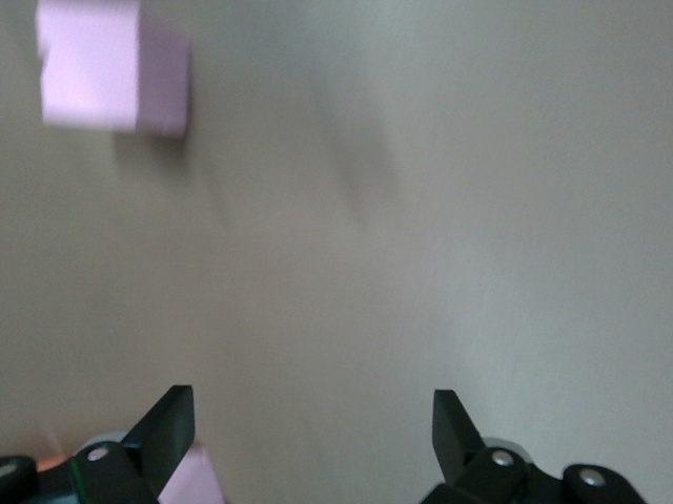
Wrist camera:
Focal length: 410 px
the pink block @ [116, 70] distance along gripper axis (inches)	3.0
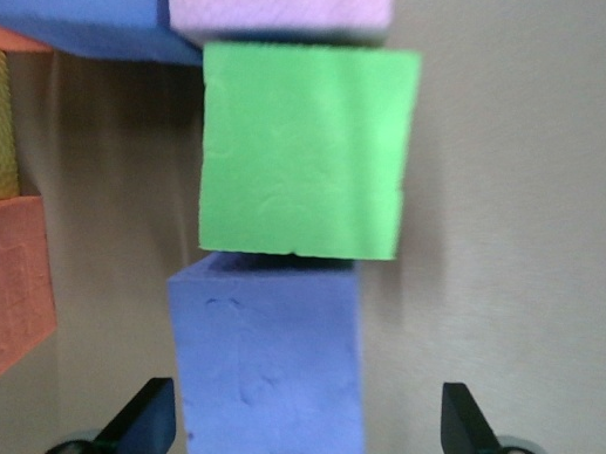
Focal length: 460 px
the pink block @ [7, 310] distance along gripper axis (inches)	0.3
